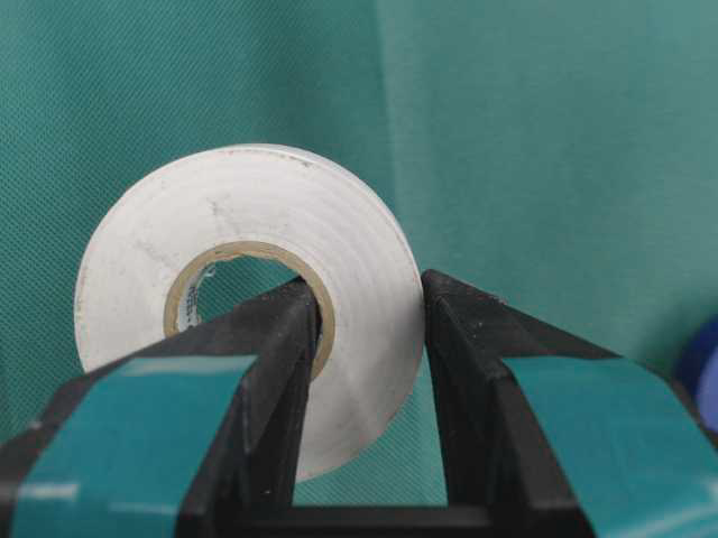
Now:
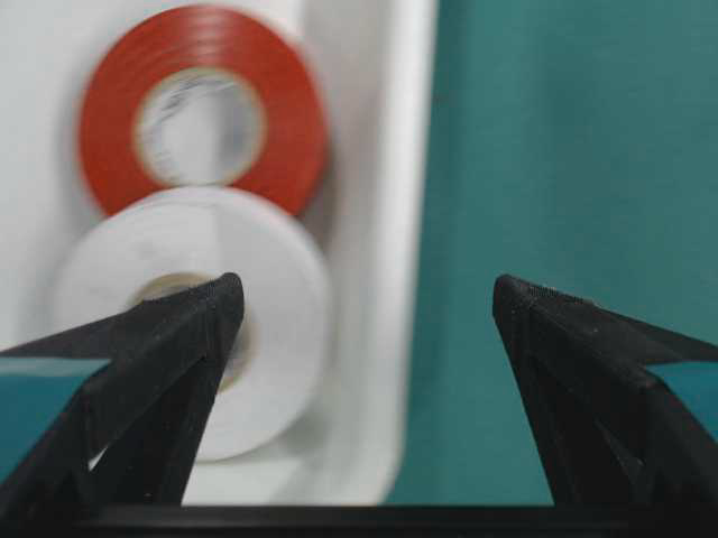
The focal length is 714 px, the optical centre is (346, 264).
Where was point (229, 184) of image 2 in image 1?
out of view
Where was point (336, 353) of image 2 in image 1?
out of view
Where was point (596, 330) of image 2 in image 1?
on the gripper
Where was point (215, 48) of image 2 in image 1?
out of view
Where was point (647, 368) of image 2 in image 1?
on the gripper
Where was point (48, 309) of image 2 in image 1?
out of view
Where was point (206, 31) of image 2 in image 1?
out of view
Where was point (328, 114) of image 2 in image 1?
out of view
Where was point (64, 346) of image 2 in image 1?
on the gripper
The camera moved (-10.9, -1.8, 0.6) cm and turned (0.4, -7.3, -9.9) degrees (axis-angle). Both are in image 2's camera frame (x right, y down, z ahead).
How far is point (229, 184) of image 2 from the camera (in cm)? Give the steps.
Match in image 1: out of view, so can't triangulate
Depth by eye ≈ 20.5 cm
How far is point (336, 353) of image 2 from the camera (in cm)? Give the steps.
Match in image 1: out of view, so can't triangulate
Depth by eye ≈ 21.7 cm
